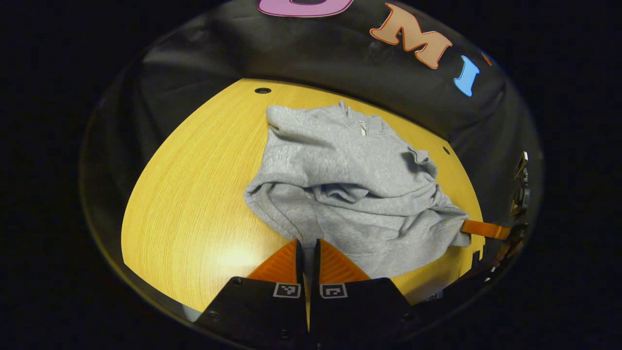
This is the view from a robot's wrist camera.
Would you say the wooden table at (194,194) sits under 95 mm away from the camera? Return JSON.
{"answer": false}
What depth does the camera see the spot at pixel (262,150) at? Report lengths in mm. A rough figure will do. Return JSON.
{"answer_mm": 256}
Looking at this photo, what's the depth of the spot at pixel (281,215)? Report lengths in mm. A rough figure will do. Return JSON.
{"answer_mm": 179}
depth of the spot at pixel (406,263)
Report lengths in mm. A rough figure will do. Return JSON.
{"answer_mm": 170}
Camera distance of the grey sweatshirt at (350,194)? Report lengths in mm. A rough figure will do. Return JSON.
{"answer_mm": 210}
the depth at the spot at pixel (329,121)? Report lengths in mm. A rough figure will do. Return JSON.
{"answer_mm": 329}
If I'm looking through this camera, how far away is the spot at pixel (262,63)? Report lengths in mm. A rough figure will do. Return JSON.
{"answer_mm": 351}
please estimate depth for the spot at pixel (234,171)
Report lengths in mm. A rough figure will do. Return JSON.
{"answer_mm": 222}
